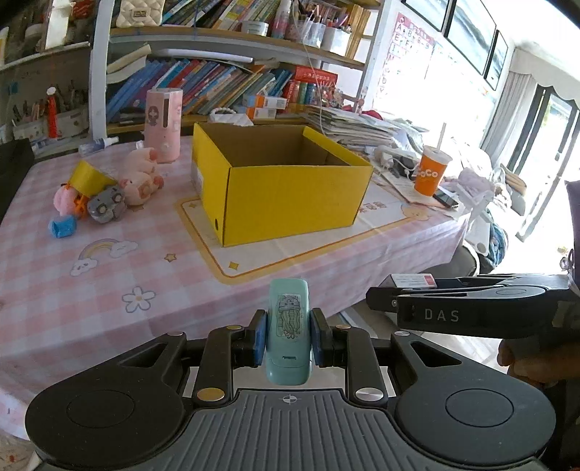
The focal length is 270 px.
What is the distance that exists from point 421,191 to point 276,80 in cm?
62.4

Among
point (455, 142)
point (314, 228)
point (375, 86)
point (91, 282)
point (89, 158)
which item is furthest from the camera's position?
point (455, 142)

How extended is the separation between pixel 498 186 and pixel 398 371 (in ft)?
10.807

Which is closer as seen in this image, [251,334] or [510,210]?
[251,334]

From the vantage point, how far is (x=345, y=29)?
0.716 metres

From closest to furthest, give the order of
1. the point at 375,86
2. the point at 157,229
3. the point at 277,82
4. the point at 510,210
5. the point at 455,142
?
the point at 157,229
the point at 277,82
the point at 375,86
the point at 455,142
the point at 510,210

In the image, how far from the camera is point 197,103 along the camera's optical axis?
734 mm

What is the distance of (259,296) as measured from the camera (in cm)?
33.1

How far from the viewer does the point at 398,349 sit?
8.1 cm

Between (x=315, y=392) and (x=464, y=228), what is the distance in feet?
2.999

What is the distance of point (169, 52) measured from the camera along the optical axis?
0.536 meters

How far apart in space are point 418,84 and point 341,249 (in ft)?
5.835

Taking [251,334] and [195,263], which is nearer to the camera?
[251,334]

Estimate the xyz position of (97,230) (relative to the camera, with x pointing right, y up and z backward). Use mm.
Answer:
(-289, 29, -330)

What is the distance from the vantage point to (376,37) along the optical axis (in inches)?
30.64

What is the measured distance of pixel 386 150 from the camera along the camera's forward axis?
2.585 feet

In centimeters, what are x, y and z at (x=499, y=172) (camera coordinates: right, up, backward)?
(261.2, 97.4, -255.4)

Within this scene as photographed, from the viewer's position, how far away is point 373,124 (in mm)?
770

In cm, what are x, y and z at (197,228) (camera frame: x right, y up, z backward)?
(-13.9, 3.3, -38.6)

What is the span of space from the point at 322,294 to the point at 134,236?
29.9 centimetres

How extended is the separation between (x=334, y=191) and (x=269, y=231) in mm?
113

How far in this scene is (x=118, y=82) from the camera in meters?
0.547

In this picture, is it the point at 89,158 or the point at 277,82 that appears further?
the point at 277,82
